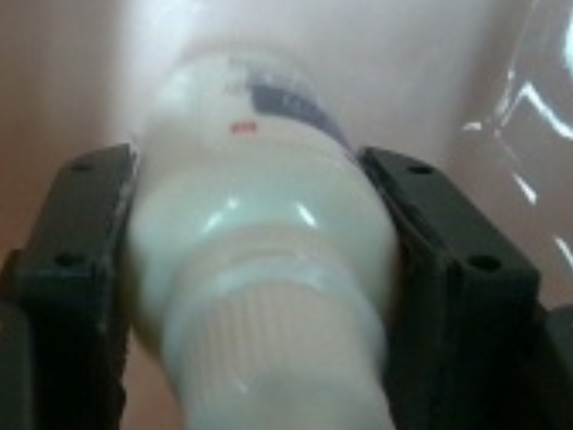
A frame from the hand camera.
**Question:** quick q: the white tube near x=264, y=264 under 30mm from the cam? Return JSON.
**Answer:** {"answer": false}

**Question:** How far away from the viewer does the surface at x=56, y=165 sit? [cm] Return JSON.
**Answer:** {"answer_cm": 12.8}

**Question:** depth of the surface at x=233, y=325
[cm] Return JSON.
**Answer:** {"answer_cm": 6.7}

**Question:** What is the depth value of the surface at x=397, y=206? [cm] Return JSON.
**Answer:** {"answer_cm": 9.2}

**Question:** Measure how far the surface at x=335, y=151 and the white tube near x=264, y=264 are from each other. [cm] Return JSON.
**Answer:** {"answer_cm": 2.1}

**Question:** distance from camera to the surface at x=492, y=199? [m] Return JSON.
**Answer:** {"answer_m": 0.136}

